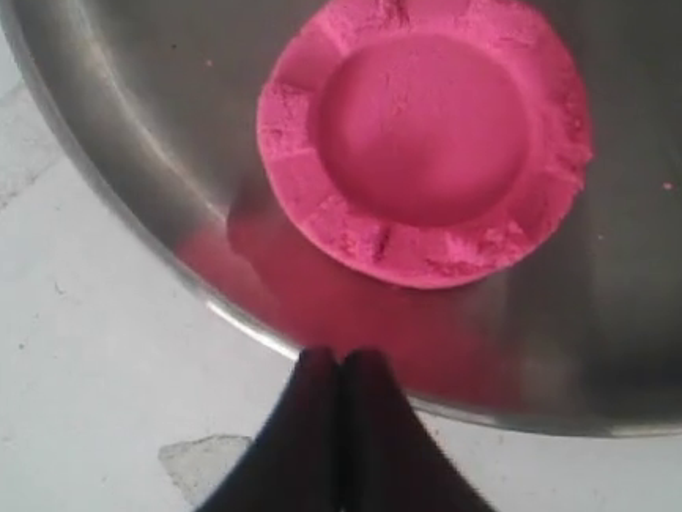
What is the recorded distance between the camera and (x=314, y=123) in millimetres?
156

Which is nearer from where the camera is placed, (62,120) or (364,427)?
(364,427)

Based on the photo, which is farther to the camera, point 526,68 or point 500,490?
point 500,490

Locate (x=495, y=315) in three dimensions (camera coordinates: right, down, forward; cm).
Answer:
(3.3, 1.3, 16.8)

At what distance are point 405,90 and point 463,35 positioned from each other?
1.6 cm

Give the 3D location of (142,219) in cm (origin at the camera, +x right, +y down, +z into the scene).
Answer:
(-4.4, -0.8, 17.3)

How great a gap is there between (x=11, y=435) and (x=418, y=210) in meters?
0.12

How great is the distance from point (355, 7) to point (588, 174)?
2.46 inches

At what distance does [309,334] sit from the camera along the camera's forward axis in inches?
6.71

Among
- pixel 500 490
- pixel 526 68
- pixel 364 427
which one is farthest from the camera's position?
pixel 500 490

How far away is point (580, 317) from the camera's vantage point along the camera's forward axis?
0.17m

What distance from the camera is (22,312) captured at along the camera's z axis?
19.5 cm

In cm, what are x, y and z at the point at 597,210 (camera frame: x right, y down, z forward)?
(5.6, -1.0, 16.9)

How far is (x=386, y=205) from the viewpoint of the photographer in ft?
0.51

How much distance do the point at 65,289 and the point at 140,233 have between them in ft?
0.11

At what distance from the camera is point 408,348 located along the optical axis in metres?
0.17

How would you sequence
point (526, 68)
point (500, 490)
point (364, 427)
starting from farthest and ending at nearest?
point (500, 490) → point (526, 68) → point (364, 427)

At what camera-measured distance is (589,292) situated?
0.17 m

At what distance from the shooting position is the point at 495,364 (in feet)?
0.54

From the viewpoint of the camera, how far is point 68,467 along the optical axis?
0.19 meters

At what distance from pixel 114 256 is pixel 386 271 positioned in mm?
75

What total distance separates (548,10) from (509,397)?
0.08 m
